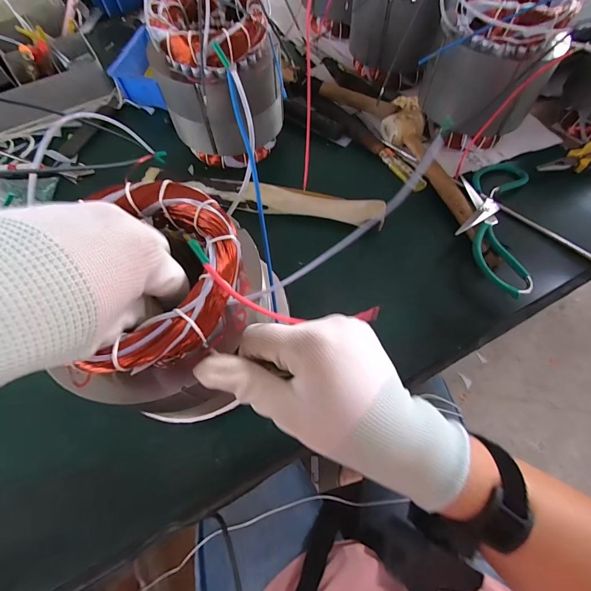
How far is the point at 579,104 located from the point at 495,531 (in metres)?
0.62

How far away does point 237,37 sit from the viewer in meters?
0.35

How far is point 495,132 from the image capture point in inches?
18.13

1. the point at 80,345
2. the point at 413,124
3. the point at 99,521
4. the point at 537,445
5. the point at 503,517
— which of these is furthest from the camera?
the point at 537,445

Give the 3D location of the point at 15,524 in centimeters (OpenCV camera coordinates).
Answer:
(-25.3, 20.6, 32.8)

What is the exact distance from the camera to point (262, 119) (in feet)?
1.47

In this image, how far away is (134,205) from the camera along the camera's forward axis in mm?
239

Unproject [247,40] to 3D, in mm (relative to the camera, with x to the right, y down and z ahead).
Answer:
(-51, -278, 354)

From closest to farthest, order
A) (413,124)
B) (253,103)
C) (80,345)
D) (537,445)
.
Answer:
(80,345) < (253,103) < (413,124) < (537,445)

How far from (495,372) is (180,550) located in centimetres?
105.0

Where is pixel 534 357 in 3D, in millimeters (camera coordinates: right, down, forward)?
(855, 216, 1184)

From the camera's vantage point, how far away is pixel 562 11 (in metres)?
0.34

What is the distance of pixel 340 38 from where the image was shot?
2.109 feet

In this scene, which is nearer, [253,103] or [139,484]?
[139,484]

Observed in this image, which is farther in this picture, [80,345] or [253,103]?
[253,103]

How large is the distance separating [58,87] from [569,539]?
78.1 cm

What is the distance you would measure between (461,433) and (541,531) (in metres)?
0.08

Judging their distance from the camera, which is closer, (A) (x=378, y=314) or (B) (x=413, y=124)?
(A) (x=378, y=314)

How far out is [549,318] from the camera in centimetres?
129.8

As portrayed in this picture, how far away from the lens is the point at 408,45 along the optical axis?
0.51 meters

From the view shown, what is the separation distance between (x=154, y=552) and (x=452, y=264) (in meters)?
0.65

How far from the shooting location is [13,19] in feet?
1.68

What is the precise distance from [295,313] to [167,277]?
0.22 metres
